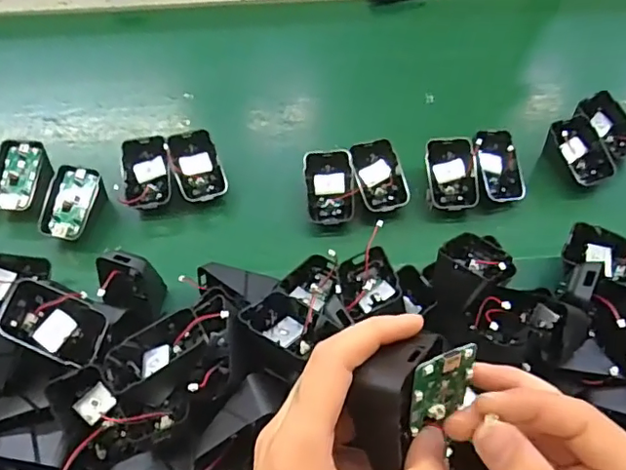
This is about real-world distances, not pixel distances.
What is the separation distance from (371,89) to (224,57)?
0.205 meters

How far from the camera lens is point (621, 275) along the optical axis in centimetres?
44.0

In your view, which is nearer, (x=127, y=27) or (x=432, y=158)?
(x=432, y=158)

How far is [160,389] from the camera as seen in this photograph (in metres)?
0.387

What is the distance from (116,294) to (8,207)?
0.564 ft

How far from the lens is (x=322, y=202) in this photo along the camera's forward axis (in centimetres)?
51.2

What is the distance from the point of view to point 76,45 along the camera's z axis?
2.329 feet

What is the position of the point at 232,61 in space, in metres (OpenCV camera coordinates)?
(-0.108, -0.232, 0.729)

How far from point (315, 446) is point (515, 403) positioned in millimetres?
80

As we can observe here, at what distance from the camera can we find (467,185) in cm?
51.0

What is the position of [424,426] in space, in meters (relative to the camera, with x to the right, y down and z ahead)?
(0.049, 0.084, 0.240)

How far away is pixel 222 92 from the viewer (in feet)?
2.413

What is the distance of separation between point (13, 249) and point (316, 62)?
0.442 meters

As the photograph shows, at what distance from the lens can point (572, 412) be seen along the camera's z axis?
216 millimetres

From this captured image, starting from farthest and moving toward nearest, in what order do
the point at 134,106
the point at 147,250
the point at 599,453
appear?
1. the point at 134,106
2. the point at 147,250
3. the point at 599,453

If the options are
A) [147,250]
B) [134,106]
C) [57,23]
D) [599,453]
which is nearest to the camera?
[599,453]

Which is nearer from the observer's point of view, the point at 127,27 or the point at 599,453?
the point at 599,453

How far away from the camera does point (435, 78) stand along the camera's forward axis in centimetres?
73.3

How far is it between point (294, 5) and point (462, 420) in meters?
0.625

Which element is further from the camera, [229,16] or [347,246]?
[229,16]

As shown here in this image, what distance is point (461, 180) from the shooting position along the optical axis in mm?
515

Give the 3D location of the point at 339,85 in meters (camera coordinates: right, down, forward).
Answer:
(0.037, -0.209, 0.759)

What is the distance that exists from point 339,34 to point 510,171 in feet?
1.085
